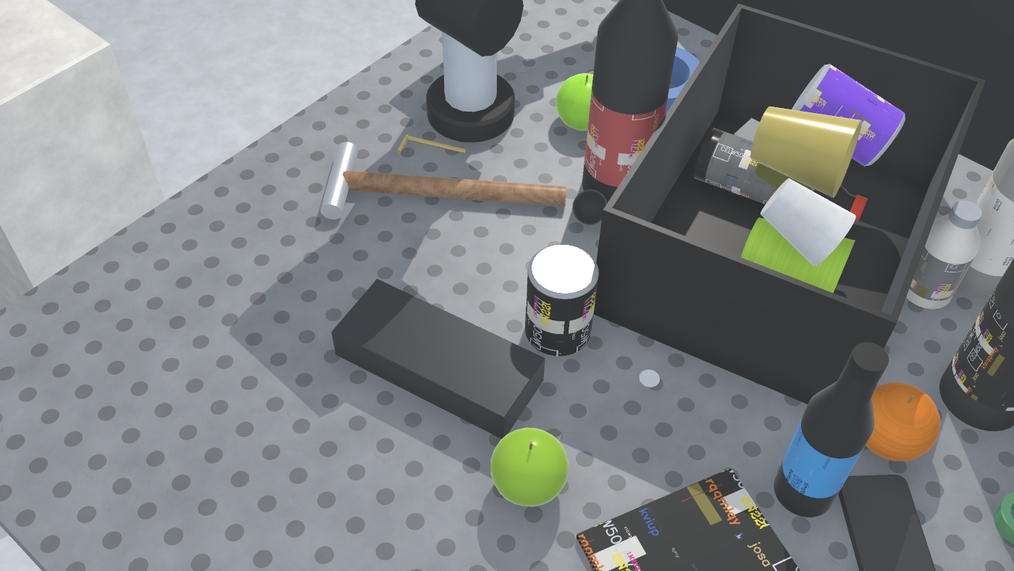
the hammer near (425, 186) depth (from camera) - 126.5 cm
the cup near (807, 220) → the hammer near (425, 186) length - 46.2 cm
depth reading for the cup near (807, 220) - 106.4 cm
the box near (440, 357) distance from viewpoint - 107.6 cm
